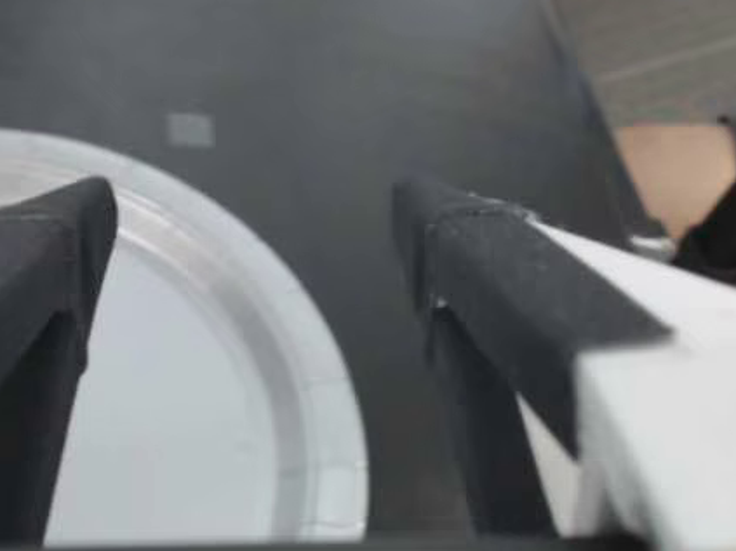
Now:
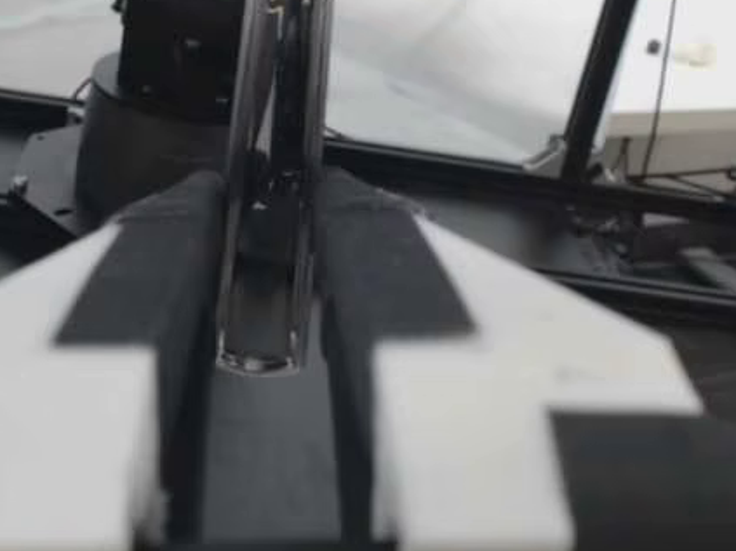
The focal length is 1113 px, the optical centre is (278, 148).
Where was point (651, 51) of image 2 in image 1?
out of view
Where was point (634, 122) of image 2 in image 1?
out of view
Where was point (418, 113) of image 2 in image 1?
out of view
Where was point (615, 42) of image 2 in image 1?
out of view
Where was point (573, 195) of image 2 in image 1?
out of view
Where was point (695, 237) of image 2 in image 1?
out of view
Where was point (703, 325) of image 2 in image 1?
out of view
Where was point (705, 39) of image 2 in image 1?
out of view
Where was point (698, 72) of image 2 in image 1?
out of view
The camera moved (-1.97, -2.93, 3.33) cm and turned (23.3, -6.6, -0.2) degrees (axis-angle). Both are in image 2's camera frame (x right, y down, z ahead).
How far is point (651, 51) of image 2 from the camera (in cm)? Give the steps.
In image 1: out of view, so can't triangulate
Estimated depth ≈ 104.3 cm
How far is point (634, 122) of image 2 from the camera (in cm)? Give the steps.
In image 1: out of view, so can't triangulate
Estimated depth ≈ 99.3 cm
